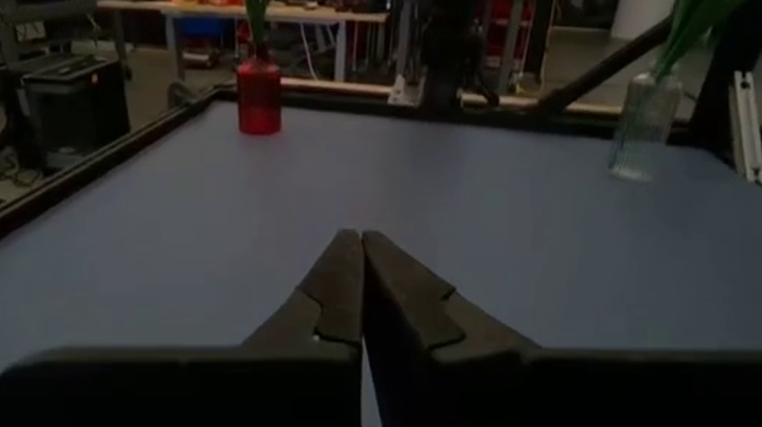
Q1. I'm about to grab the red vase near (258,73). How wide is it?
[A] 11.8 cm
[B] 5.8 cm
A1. [B]

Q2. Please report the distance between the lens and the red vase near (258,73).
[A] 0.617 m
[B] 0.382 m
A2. [A]

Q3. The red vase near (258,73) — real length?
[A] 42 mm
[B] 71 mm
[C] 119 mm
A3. [C]

